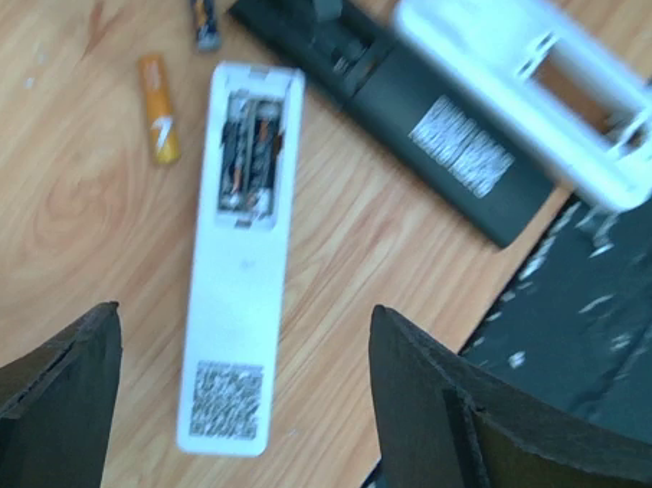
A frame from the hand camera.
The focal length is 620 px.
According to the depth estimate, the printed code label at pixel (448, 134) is 0.250 metres from the camera.
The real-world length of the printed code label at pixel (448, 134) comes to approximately 0.040 metres.
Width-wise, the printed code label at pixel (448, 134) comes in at 0.021 metres.
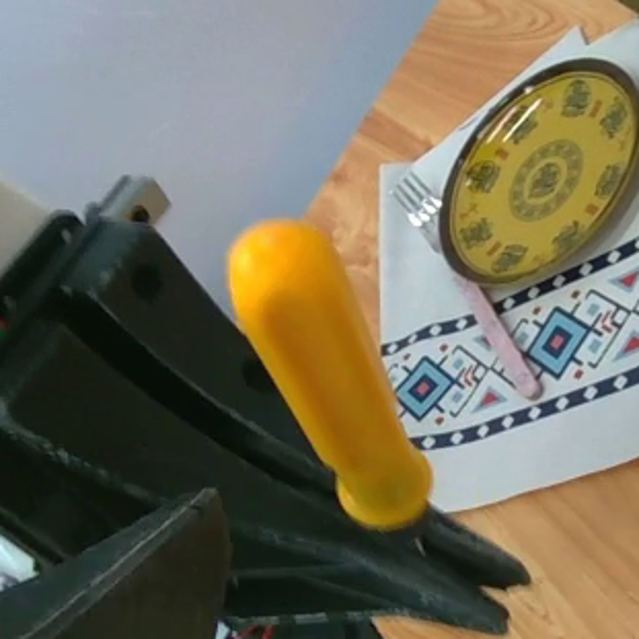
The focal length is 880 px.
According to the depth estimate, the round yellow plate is 0.536 metres from the camera.
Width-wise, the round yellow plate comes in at 0.148 metres.
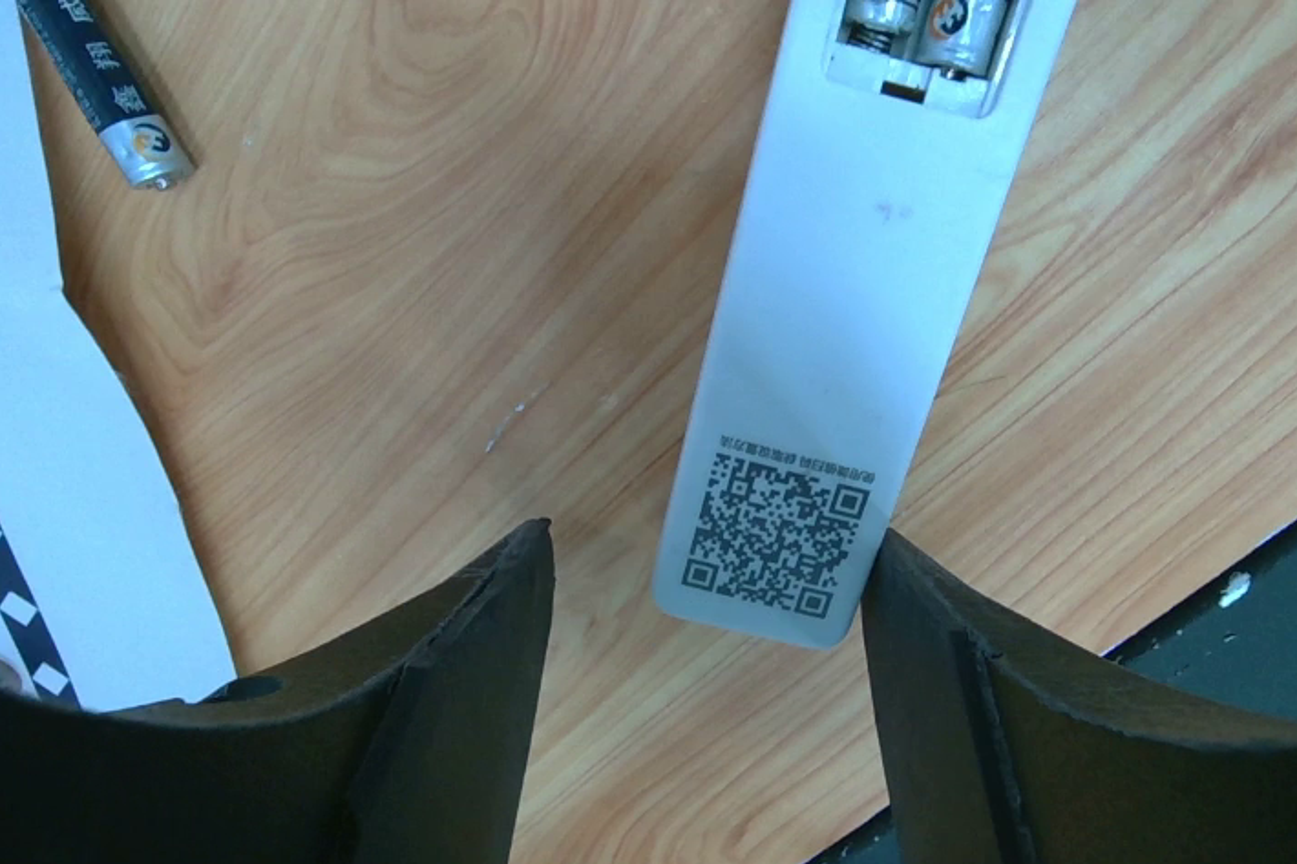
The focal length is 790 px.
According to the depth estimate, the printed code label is 0.127 metres from the camera.
